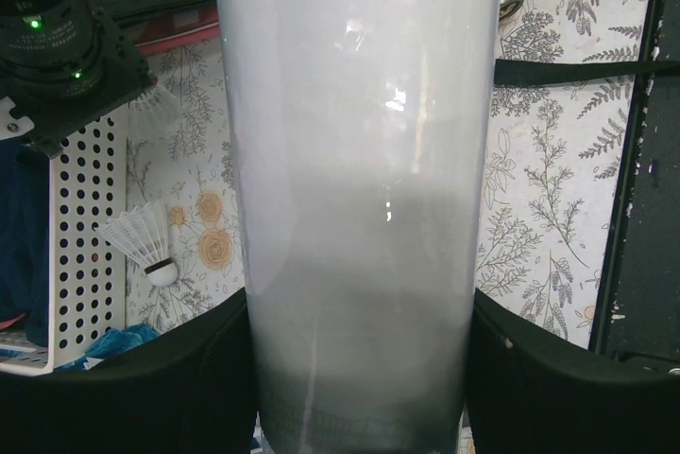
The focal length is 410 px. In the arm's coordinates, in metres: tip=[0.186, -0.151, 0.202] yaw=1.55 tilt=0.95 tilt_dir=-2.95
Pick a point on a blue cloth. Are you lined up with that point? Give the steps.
Blue cloth: at (8, 203)
Where the gripper would land if it went straight down: (364, 282)
Gap right in the image ≈ -0.406 m
Gap up in the image ≈ 0.056 m
Image right, in the arm's axes = (cos(yaw), sin(yaw)) = (cos(1.55), sin(1.55)) = (0.021, 1.000)
Image up, in the arm's axes = (-sin(yaw), cos(yaw)) = (-1.000, 0.021)
Move = gap right × image right + gap up × image up = -0.406 × (0.021, 1.000) + 0.056 × (-1.000, 0.021) = (-0.065, -0.405) m
Target = tip + move = (0.186, -0.151) + (-0.065, -0.405) = (0.121, -0.556) m
Distance to move = √((-0.065)² + (-0.405)²) = 0.410 m
Lined up (within 0.02 m)? 0.410 ≥ 0.02, so no
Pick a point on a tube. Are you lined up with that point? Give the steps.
Tube: at (358, 76)
Where the gripper would land if it went straight down: (364, 282)
Gap right in the image ≈ 0.022 m
Gap up in the image ≈ 0.043 m
Image right, in the arm's axes = (cos(yaw), sin(yaw)) = (cos(1.55), sin(1.55)) = (0.021, 1.000)
Image up, in the arm's axes = (-sin(yaw), cos(yaw)) = (-1.000, 0.021)
Move = gap right × image right + gap up × image up = 0.022 × (0.021, 1.000) + 0.043 × (-1.000, 0.021) = (-0.043, 0.023) m
Target = tip + move = (0.186, -0.151) + (-0.043, 0.023) = (0.143, -0.128) m
Distance to move = √((-0.043)² + 0.023²) = 0.049 m
Lined up (within 0.02 m)? 0.049 ≥ 0.02, so no
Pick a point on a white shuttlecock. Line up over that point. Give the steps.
White shuttlecock: at (136, 231)
Where the gripper would land if it went straight down: (364, 282)
Gap right in the image ≈ -0.265 m
Gap up in the image ≈ 0.028 m
Image right, in the arm's axes = (cos(yaw), sin(yaw)) = (cos(1.55), sin(1.55)) = (0.021, 1.000)
Image up, in the arm's axes = (-sin(yaw), cos(yaw)) = (-1.000, 0.021)
Move = gap right × image right + gap up × image up = -0.265 × (0.021, 1.000) + 0.028 × (-1.000, 0.021) = (-0.034, -0.264) m
Target = tip + move = (0.186, -0.151) + (-0.034, -0.264) = (0.152, -0.415) m
Distance to move = √((-0.034)² + (-0.264)²) = 0.266 m
Lined up already (within 0.02 m)? 0.266 ≥ 0.02, so no
